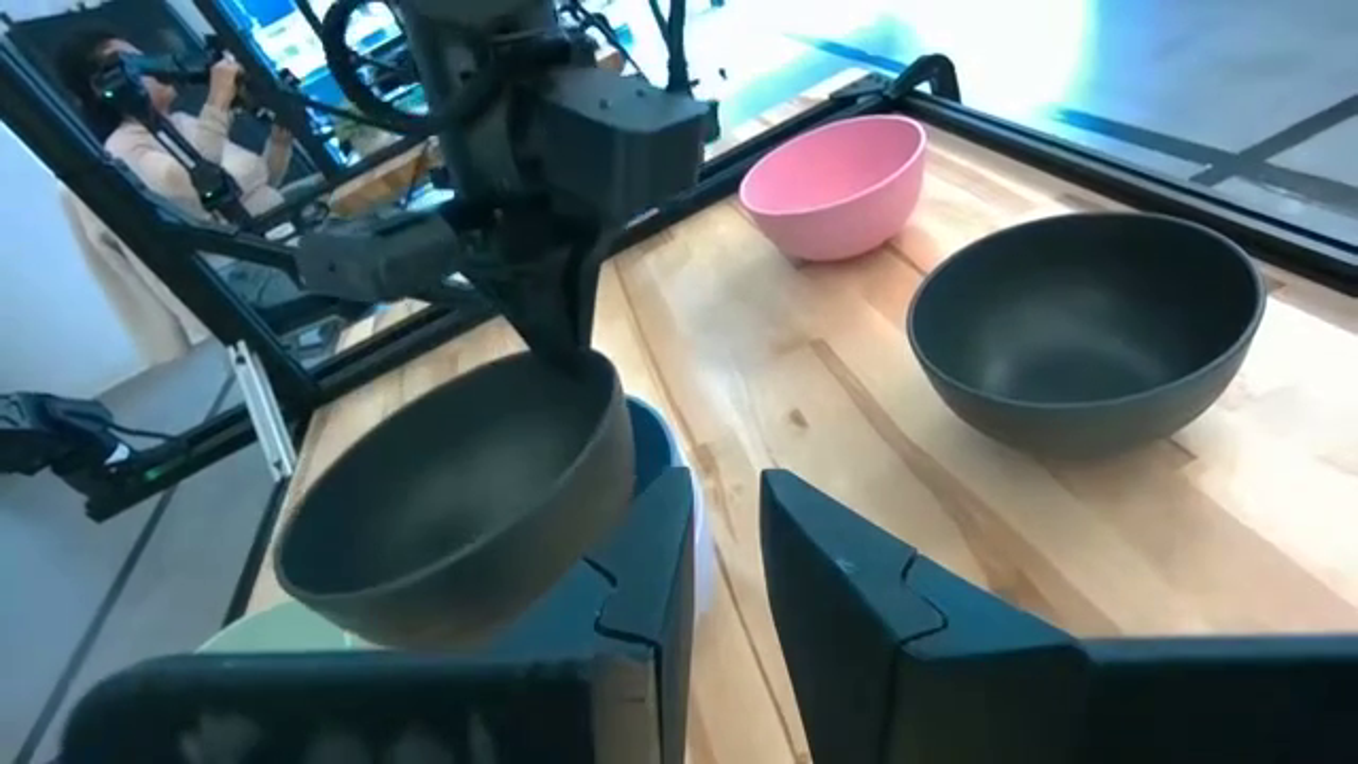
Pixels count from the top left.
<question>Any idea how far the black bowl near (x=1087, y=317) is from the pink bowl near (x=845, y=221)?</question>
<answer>18.5 cm.</answer>
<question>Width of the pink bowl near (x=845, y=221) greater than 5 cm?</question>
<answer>Yes.</answer>
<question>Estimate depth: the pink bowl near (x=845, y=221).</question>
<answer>51.2 cm.</answer>
